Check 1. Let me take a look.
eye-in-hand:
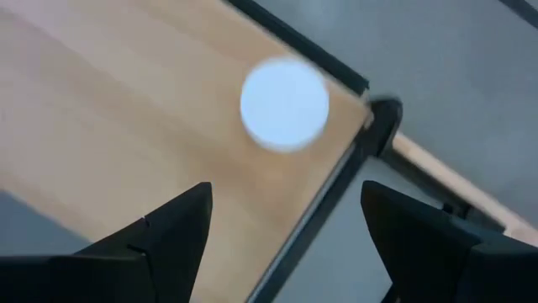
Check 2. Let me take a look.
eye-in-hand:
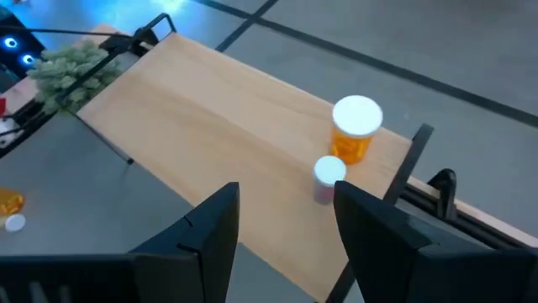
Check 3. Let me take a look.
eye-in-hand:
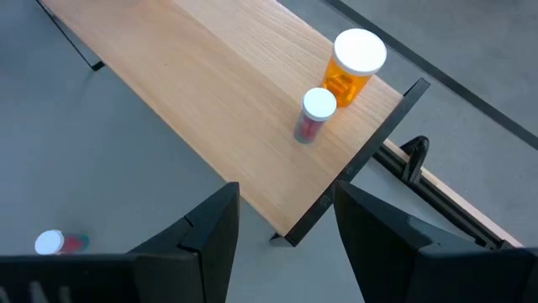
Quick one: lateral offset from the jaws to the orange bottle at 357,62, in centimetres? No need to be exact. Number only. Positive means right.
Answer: 6
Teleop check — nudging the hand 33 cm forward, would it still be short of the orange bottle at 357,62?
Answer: No
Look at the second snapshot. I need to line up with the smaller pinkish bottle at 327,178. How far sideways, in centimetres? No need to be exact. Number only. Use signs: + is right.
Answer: 4
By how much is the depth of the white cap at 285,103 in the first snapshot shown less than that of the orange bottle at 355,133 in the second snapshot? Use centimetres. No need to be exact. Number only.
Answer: 11
